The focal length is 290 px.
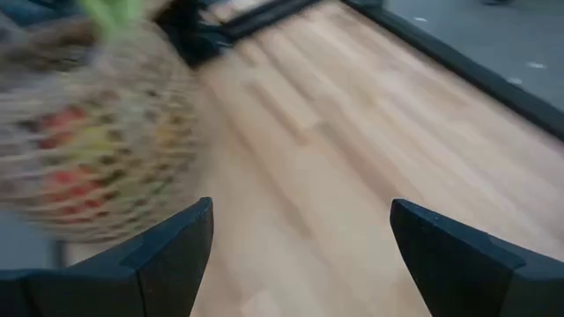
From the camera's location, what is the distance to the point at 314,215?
1.372 feet

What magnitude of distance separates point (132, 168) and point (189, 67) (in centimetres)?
35.4

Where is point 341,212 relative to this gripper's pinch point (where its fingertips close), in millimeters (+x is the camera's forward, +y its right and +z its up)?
(306, 79, -57)

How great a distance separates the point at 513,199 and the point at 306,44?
18.59 inches

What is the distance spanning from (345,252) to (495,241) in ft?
1.088

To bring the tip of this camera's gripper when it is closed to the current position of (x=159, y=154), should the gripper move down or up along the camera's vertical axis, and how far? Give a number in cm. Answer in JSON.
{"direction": "up", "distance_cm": 2.7}

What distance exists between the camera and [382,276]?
0.362 metres

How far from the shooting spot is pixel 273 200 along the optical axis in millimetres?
441

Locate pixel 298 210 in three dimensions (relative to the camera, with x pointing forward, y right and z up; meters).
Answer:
(0.426, 0.028, -0.073)

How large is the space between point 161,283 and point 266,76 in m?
0.564

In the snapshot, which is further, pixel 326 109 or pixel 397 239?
pixel 326 109

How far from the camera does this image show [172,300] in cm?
7.3

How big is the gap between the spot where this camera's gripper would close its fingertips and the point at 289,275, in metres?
0.301

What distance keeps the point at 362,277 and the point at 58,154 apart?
0.388 metres

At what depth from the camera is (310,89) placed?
0.555 meters

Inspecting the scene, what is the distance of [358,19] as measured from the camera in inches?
25.57

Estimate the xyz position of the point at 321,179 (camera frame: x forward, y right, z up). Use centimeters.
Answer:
(44.8, 6.5, -2.9)

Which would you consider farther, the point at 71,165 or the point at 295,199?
the point at 295,199

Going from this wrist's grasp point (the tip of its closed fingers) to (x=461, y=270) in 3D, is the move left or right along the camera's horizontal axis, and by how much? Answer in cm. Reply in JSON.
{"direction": "right", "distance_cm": 3.5}

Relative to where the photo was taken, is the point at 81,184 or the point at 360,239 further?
the point at 360,239

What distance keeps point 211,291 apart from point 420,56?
56.1cm

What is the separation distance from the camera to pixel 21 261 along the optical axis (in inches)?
17.70

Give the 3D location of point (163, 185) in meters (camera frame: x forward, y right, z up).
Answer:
(0.391, -0.159, -0.034)

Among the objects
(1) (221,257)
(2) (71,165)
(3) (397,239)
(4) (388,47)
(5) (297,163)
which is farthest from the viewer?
(4) (388,47)

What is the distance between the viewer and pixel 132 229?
396 millimetres

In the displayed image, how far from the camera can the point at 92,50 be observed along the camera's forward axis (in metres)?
0.498

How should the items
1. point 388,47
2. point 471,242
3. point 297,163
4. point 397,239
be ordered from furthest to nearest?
point 388,47, point 297,163, point 397,239, point 471,242
